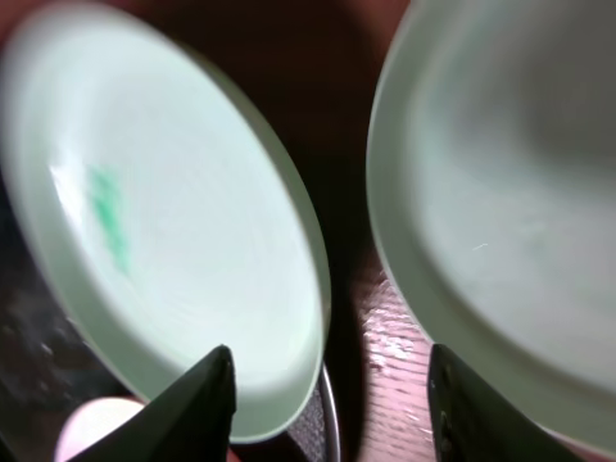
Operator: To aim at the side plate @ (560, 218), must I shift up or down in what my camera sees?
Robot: Up.
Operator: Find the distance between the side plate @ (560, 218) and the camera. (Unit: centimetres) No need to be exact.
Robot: About 15 centimeters.
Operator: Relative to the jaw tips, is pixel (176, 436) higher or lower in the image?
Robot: Lower.
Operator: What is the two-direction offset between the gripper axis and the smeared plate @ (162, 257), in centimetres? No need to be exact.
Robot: 9 centimeters left, then 4 centimeters down.
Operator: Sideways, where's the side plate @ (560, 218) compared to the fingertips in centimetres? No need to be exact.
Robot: 8 centimeters right.
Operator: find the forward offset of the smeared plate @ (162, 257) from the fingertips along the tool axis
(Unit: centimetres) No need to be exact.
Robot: About 13 centimeters.
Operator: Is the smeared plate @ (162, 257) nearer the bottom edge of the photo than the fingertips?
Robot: No.
